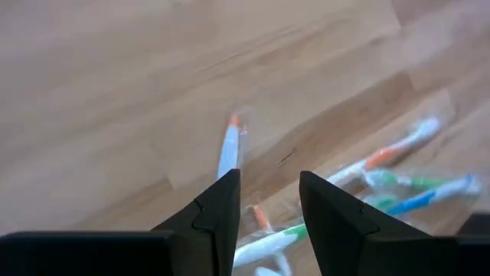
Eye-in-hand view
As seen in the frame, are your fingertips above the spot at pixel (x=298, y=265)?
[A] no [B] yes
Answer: [B]
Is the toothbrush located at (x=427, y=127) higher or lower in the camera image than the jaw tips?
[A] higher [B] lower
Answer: [A]
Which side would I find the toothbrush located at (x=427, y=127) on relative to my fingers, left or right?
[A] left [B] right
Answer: [B]
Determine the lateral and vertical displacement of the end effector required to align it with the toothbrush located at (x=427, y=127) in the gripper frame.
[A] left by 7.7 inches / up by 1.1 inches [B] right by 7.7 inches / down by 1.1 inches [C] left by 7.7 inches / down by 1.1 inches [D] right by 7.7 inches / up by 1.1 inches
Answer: [B]
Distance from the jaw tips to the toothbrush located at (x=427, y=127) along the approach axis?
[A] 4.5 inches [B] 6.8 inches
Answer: [B]
